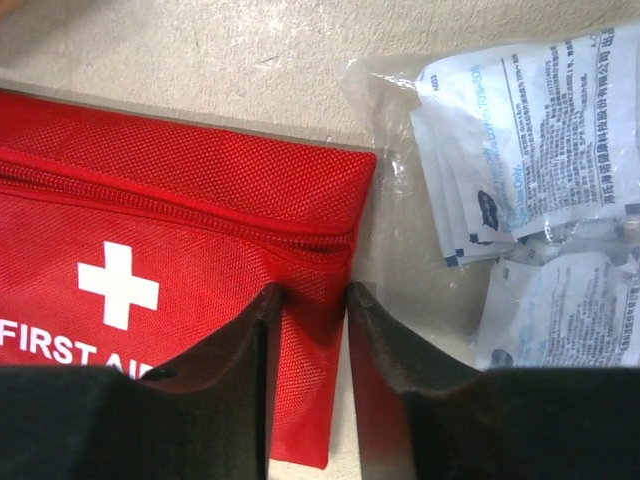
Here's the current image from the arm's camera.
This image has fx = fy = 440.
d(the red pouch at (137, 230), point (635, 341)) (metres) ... 0.163
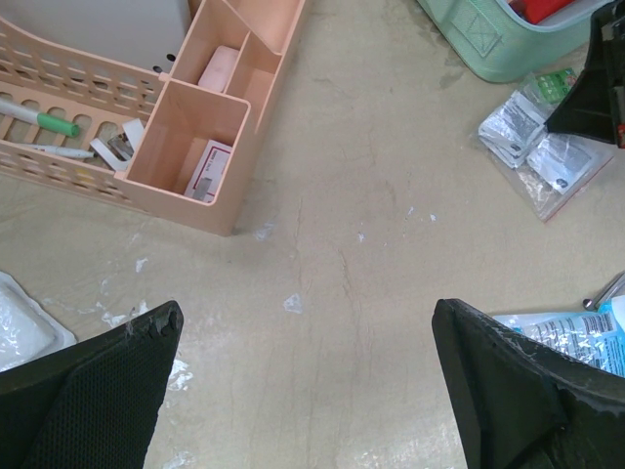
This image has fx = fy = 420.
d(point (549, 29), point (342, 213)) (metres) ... 0.240
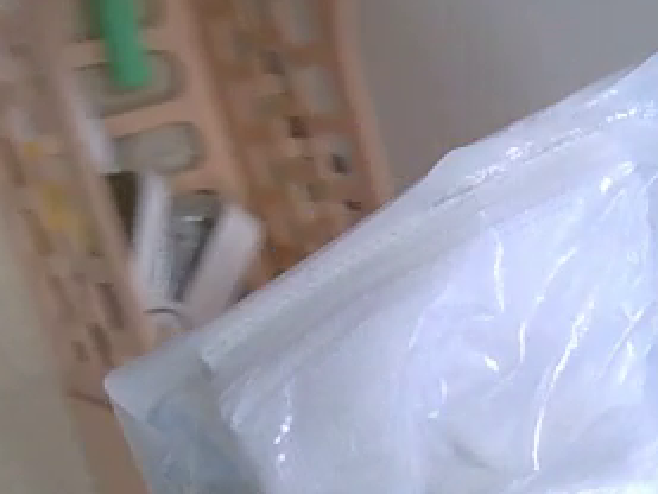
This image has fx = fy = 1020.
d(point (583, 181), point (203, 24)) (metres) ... 0.246
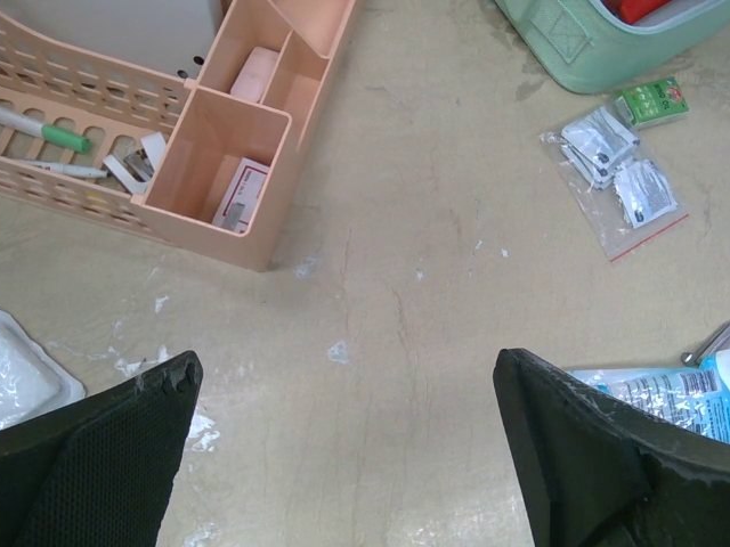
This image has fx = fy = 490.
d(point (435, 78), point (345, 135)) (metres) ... 0.096
